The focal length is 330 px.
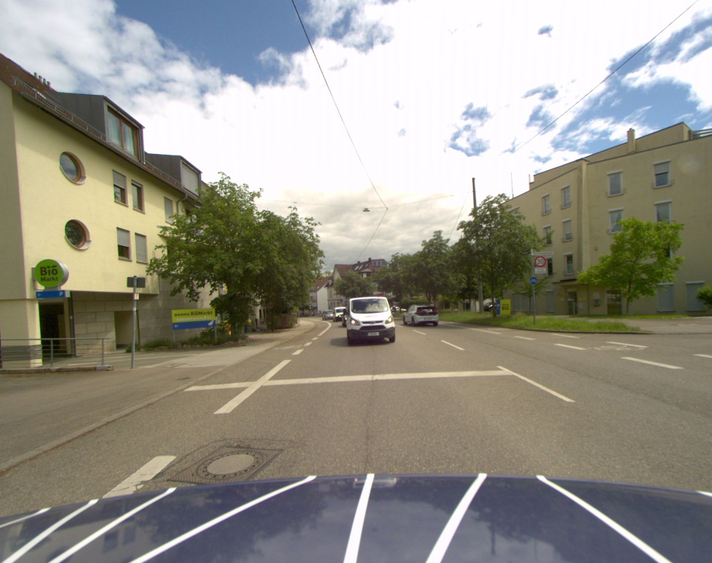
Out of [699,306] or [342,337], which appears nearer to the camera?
[342,337]

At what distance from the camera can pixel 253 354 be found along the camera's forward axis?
14129mm

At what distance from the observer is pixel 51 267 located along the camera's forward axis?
40.5ft

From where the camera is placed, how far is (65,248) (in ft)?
45.8

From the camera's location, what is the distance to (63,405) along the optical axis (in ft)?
22.8

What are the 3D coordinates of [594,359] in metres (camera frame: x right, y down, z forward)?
(6.55, 2.13, 8.60)

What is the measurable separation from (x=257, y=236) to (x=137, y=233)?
22.5 ft

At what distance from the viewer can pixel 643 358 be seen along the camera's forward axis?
826 centimetres

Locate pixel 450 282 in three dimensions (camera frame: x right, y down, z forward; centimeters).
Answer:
(946, 16, 3265)

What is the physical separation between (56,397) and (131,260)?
1153cm

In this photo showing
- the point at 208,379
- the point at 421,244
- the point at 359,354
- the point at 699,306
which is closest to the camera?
the point at 208,379

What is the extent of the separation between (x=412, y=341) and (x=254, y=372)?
7580mm

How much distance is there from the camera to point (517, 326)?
17456 mm

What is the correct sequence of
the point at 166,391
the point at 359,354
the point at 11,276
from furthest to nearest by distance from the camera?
the point at 11,276 → the point at 359,354 → the point at 166,391

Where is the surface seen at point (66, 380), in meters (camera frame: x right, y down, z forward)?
(-8.17, 2.83, 9.59)

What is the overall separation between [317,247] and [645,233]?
19320mm

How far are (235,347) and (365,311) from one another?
7.92 m

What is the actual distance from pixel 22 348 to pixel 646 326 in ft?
81.4

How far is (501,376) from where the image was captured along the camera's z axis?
23.5 ft

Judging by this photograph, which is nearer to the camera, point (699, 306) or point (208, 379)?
point (208, 379)

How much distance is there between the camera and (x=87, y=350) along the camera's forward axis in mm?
15994

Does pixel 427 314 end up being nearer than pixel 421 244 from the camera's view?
Yes

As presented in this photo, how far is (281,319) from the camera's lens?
30.9m
